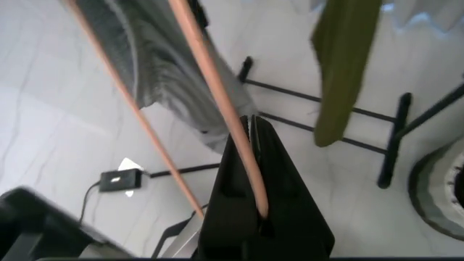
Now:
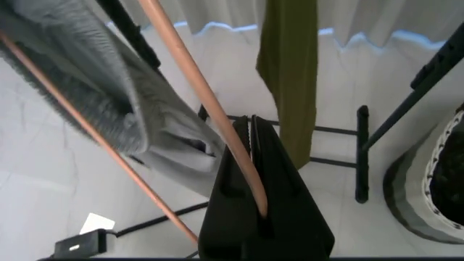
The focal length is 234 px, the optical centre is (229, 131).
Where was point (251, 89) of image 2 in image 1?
[292, 61]
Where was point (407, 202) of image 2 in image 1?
[429, 193]
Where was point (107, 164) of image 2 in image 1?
[148, 114]
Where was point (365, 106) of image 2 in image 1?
[409, 94]
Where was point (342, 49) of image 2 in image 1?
[400, 29]
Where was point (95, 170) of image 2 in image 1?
[137, 118]
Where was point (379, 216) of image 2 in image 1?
[398, 204]
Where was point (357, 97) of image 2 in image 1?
[403, 83]
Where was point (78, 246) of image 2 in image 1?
[119, 179]
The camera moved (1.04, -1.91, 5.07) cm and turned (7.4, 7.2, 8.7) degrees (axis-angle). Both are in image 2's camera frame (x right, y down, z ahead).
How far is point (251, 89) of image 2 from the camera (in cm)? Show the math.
In image 1: (292, 61)
Lens distortion: small
Without the rotation = (292, 61) rotated by (-7.4, -7.2, -8.7) degrees = (252, 88)
Parallax in x = 252 - 251 = 1 px, too small to triangulate
Depth ≈ 120.2 cm
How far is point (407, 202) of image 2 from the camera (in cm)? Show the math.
In image 1: (429, 193)
Lens distortion: too large to triangulate
Depth ≈ 60.5 cm
